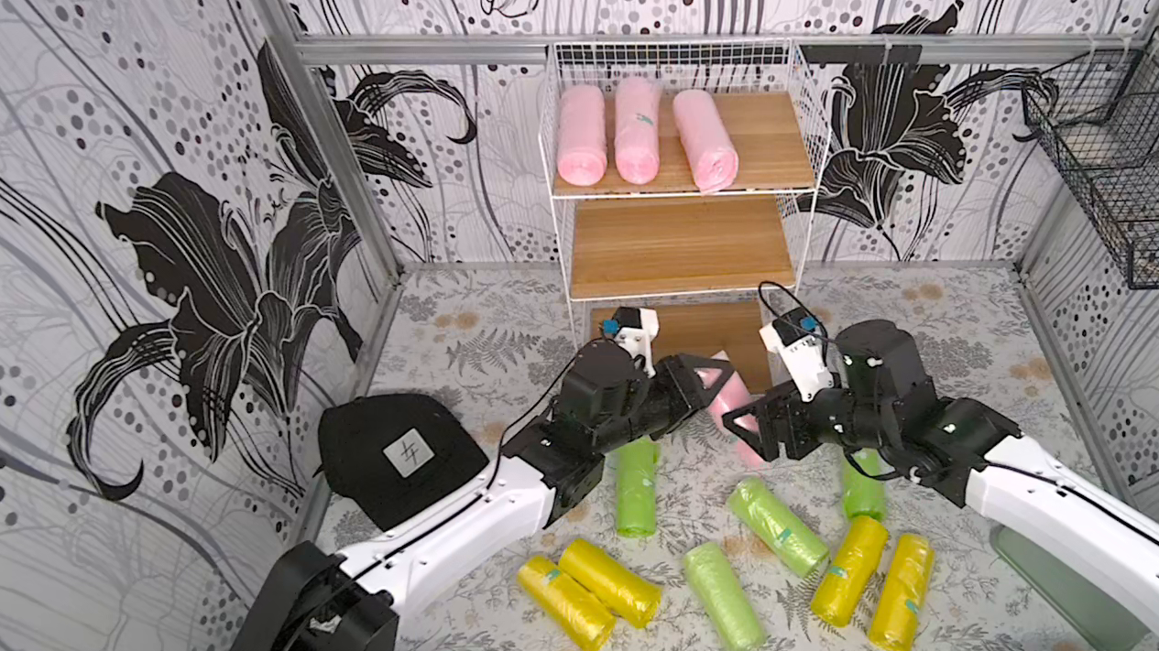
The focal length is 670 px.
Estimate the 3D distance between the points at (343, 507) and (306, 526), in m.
0.086
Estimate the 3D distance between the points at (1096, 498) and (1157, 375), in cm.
60.2
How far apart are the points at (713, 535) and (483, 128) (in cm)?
71.1
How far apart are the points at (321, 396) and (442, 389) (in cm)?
18.3
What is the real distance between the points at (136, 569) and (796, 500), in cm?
77.6
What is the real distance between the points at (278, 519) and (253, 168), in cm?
48.5
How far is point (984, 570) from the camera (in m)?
0.874
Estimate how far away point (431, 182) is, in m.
1.130
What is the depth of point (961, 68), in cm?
98.7
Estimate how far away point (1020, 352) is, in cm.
111.1
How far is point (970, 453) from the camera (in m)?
0.545
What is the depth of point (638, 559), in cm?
89.3
